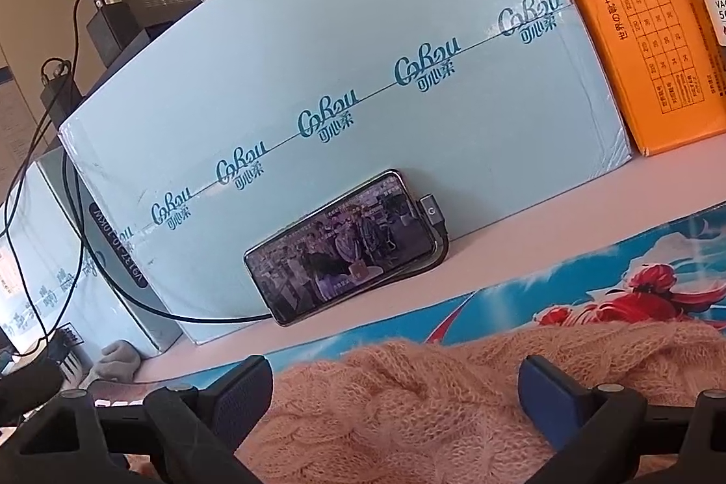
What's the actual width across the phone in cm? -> approx. 7.6 centimeters
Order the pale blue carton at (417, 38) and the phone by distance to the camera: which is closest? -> the pale blue carton
